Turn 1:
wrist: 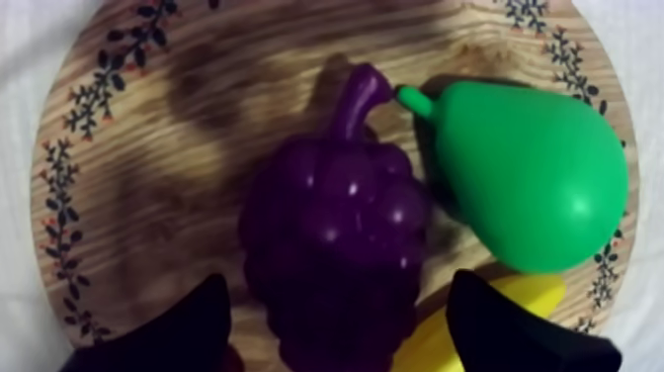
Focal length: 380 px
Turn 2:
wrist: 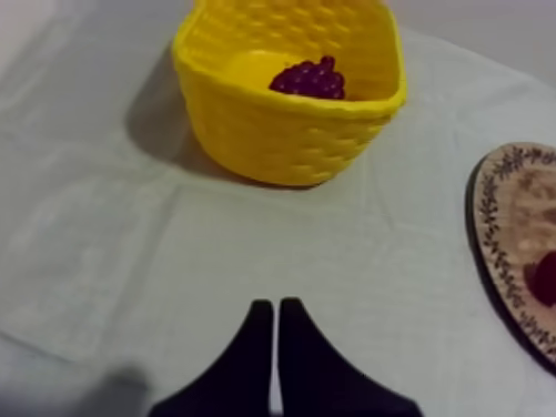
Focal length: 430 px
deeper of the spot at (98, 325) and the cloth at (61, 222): The cloth at (61, 222).
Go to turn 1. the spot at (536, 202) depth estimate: 117 mm.
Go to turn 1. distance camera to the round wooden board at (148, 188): 158 mm.
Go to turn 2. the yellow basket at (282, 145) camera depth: 331 mm.
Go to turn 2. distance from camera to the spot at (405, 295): 340 mm.
